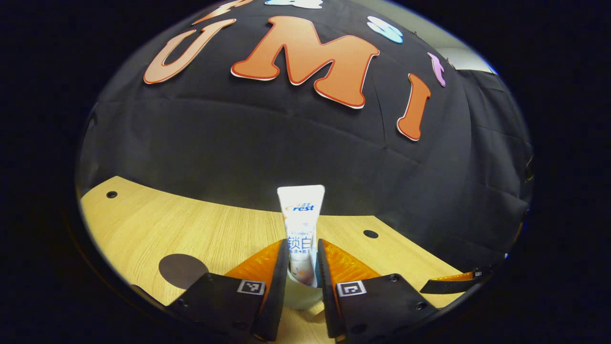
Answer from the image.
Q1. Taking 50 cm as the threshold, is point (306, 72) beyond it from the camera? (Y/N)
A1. N

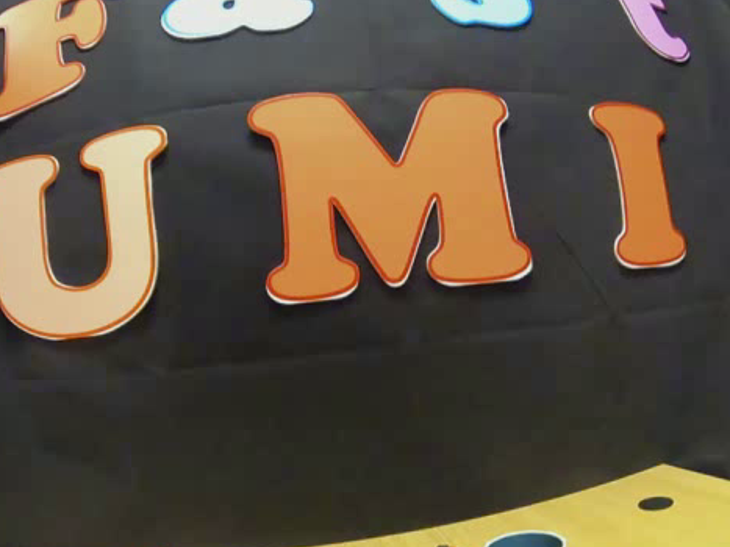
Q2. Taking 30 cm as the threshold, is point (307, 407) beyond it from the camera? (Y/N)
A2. Y

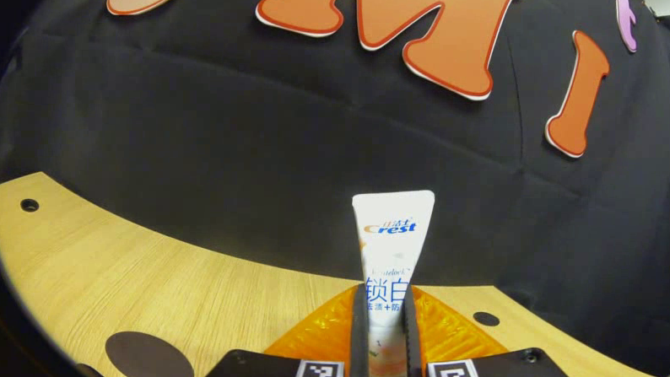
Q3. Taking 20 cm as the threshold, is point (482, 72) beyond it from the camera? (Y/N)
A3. Y

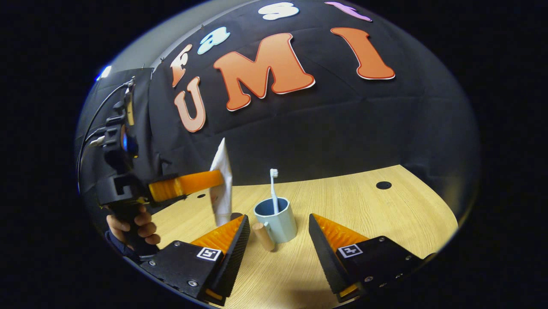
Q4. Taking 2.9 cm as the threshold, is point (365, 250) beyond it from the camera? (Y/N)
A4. Y

